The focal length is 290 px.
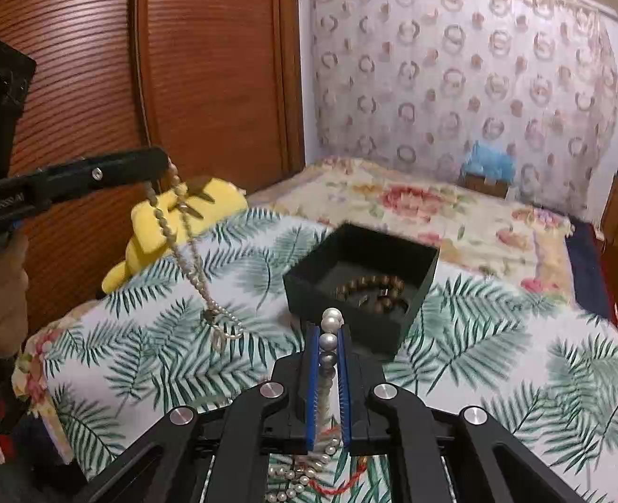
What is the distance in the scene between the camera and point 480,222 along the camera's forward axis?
1.012m

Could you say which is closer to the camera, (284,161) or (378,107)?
(284,161)

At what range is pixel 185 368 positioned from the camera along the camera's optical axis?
0.265 metres

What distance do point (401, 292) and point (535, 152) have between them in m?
1.948

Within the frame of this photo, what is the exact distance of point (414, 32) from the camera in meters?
1.488

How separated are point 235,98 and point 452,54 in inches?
58.59

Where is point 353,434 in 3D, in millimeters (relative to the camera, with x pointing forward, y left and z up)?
(64, -11, -48)

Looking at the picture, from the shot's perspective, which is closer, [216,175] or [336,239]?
[336,239]

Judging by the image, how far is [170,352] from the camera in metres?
0.283

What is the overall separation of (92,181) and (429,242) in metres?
0.944

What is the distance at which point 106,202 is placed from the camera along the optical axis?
2.507 ft

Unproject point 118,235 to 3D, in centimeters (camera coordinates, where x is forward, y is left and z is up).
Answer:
(83.3, 65.0, 5.9)

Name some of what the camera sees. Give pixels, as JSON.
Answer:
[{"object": "red string", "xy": [344, 487]}, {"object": "open black box", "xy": [404, 316]}, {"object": "brown bead bracelet", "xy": [369, 285]}, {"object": "white pearl necklace", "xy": [329, 340]}]

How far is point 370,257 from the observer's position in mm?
365

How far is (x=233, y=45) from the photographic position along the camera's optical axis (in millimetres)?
941

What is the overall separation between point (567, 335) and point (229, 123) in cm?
123.4

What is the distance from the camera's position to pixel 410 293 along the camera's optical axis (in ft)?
1.055

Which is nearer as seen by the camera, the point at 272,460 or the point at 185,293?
the point at 272,460
